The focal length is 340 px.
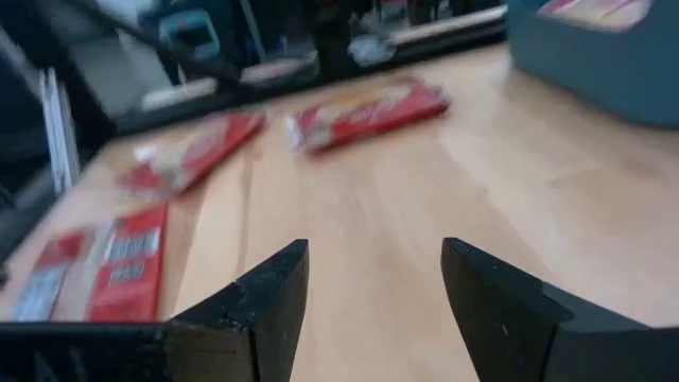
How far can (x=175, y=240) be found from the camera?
0.284 m

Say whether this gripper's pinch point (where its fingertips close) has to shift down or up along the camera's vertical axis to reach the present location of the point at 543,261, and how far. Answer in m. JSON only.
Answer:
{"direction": "down", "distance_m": 0.022}

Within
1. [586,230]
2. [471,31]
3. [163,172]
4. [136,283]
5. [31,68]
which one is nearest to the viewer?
[586,230]

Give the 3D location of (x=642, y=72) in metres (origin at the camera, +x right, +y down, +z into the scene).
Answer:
(0.226, -0.090, 0.256)

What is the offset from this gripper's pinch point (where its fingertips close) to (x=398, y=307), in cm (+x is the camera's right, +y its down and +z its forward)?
(2.2, 4.7, 8.7)

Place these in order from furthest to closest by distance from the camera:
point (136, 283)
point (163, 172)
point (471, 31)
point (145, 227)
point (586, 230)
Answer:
point (471, 31)
point (163, 172)
point (145, 227)
point (136, 283)
point (586, 230)

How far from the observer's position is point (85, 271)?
0.254m

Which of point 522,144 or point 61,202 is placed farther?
point 61,202

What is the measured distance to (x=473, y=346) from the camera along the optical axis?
86mm

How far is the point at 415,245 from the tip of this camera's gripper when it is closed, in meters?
0.129

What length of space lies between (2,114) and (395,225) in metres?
0.565

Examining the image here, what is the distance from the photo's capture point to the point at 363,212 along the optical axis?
0.876 feet

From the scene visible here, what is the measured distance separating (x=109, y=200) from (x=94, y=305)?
0.548 ft

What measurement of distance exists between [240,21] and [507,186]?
2454mm

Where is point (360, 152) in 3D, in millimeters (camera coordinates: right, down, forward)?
(19, -40, 337)

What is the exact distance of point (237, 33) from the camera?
2.308 metres

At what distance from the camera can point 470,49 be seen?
0.496m

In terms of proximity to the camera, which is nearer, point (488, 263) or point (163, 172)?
point (488, 263)

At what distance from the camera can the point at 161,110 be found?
19.85 inches

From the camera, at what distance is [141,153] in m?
0.438

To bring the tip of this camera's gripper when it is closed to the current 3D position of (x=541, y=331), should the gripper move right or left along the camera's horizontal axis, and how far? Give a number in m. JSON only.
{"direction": "right", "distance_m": 0.025}

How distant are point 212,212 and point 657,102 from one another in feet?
1.210

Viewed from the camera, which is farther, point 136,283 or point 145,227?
point 145,227

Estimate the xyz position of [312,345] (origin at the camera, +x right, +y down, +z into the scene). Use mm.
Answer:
(-16, 84, 188)

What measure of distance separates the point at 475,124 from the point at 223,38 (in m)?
2.250

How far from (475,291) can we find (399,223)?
0.546 feet

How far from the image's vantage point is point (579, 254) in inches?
7.88
